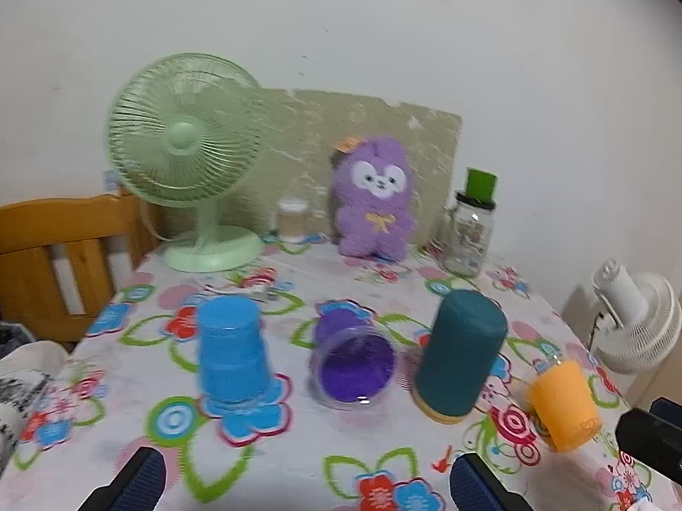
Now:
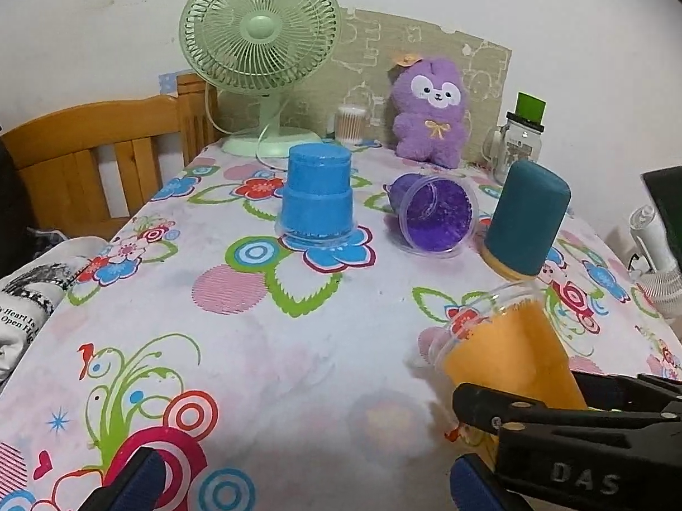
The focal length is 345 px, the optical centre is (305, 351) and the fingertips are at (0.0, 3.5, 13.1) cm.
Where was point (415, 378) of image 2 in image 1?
out of view
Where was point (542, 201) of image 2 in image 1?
[471, 348]
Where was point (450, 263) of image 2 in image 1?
[372, 414]
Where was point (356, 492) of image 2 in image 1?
out of view
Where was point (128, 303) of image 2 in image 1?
[63, 476]
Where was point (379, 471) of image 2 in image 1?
out of view
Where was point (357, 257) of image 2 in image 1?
[271, 421]
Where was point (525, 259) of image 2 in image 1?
[455, 402]
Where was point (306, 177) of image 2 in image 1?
[216, 348]
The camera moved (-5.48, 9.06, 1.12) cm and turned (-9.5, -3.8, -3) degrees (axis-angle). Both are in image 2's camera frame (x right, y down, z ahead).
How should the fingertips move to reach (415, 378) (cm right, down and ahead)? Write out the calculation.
In image 1: out of view, so can't triangulate
Depth by eye: about 19.9 cm
Right of the camera: about 6.6 cm
Down from the camera: about 1.6 cm
Offset = (right, down, depth) - fingertips = (6.6, 1.6, 19.9) - (0.0, 3.5, 13.1) = (6.6, -1.9, 6.8) cm
Would closing now pinch that exact spot? no
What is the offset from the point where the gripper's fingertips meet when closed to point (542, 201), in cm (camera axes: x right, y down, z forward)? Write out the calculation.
In image 1: (471, 348)
Lens distortion: too large to triangulate
Depth by eye: about 21.7 cm
Right of the camera: about 19.8 cm
Down from the camera: about -12.5 cm
Offset = (right, down, depth) - fingertips = (19.8, -12.5, 21.7) - (0.0, 3.5, 13.1) = (19.8, -16.0, 8.6) cm
Would closing now pinch that exact spot? no
